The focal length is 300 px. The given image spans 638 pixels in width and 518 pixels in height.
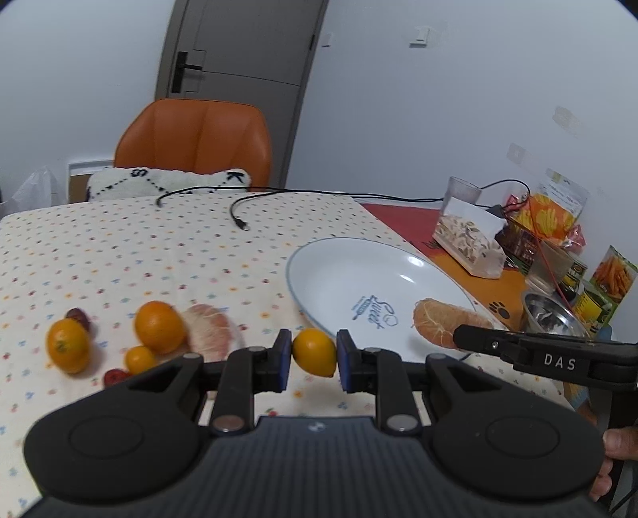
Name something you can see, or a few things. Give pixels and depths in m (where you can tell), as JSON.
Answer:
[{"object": "orange chair", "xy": [195, 144], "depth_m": 0.794}, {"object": "white plate", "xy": [339, 271], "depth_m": 0.345}, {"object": "small orange fruit", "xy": [314, 356], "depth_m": 0.133}, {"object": "clear cup", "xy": [462, 191]}, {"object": "smaller orange fruit", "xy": [139, 358], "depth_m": 0.172}, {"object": "tissue pack", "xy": [471, 243], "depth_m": 0.463}]

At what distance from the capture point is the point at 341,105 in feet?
4.459

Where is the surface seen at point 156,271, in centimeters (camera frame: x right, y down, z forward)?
(-17.3, 0.6, 28.9)

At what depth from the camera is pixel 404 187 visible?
111.1cm

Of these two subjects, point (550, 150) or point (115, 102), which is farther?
point (115, 102)

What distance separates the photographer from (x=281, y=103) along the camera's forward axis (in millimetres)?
1608

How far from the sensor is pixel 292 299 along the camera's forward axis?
0.997ft

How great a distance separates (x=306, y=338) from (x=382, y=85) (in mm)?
1316

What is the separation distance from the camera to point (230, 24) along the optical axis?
1.165 meters

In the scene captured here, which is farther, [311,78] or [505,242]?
[311,78]

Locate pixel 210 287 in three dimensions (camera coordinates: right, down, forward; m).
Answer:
(-0.107, 0.022, 0.288)

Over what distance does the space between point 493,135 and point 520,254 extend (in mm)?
406

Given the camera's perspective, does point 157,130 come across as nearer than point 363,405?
No

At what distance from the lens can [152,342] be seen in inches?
7.30

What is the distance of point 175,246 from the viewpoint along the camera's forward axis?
337 millimetres

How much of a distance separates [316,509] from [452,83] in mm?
1156

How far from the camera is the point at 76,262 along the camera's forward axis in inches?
10.22

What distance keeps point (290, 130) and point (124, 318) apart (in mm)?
1770
